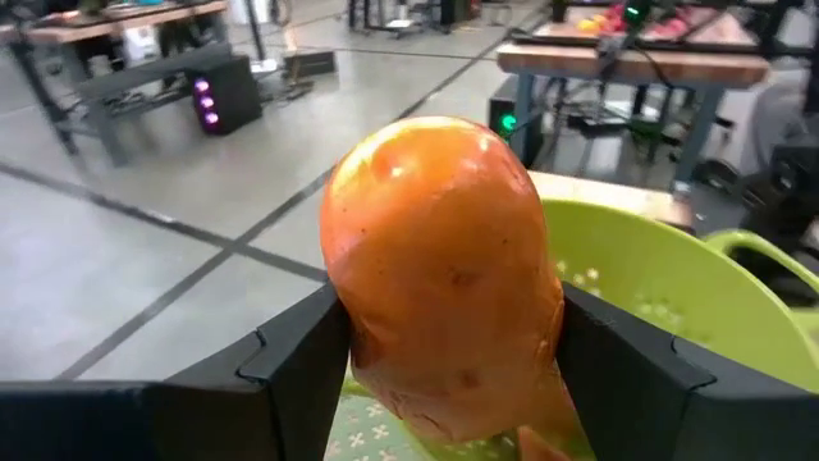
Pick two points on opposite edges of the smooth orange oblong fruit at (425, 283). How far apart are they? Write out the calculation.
Actual span ≈ 4.5 cm
Opposite edges: (345, 304), (547, 252)
Span in pixels = √((547 − 345)² + (304 − 252)²) = 209 px
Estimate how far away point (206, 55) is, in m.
3.439
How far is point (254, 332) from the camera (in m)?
0.075
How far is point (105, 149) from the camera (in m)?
3.222
